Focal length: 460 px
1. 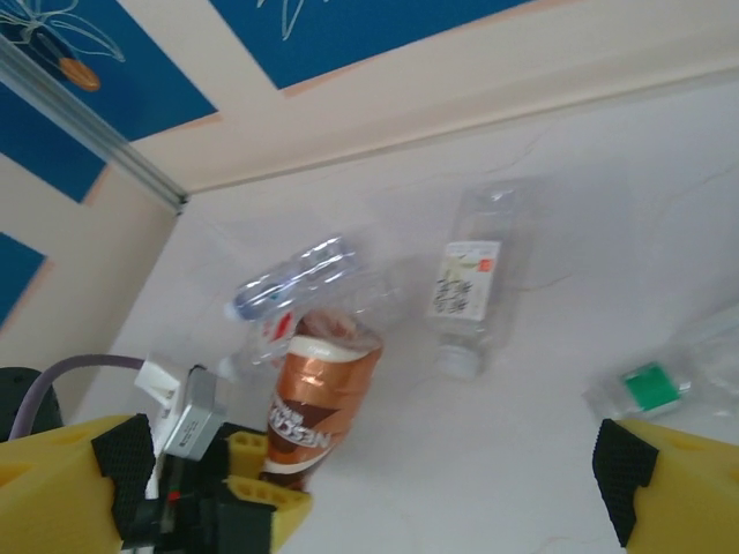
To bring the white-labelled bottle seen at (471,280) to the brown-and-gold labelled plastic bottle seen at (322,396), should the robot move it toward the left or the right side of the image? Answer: left
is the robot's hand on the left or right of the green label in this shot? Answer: left
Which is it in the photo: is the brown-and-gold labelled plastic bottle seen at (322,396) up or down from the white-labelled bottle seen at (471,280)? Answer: down
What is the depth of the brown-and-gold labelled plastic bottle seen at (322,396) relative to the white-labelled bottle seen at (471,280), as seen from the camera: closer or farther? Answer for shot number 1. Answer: closer
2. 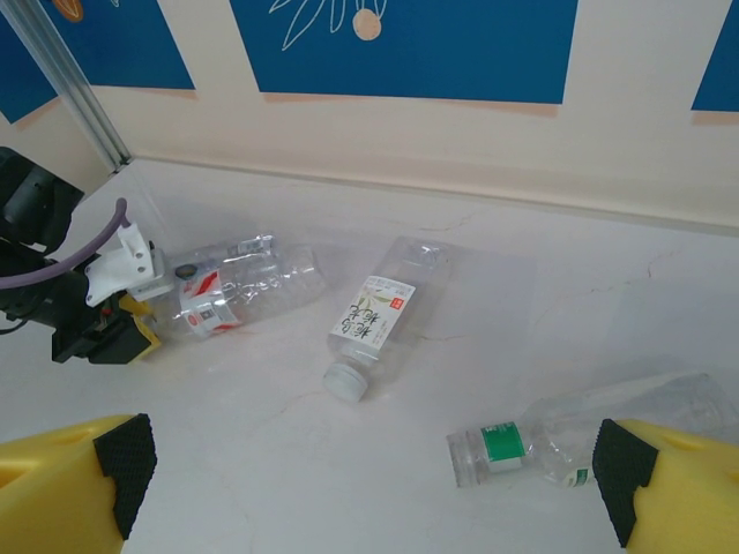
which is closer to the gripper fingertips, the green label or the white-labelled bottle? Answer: green label
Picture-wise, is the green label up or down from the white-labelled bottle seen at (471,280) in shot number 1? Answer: down
